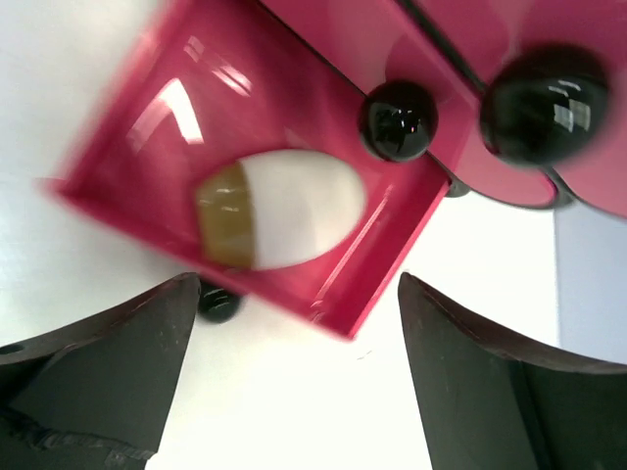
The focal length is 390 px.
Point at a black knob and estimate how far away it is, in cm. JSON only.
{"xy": [399, 113], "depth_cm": 14.0}
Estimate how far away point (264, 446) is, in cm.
26.4
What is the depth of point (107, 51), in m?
0.178
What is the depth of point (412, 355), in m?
0.131
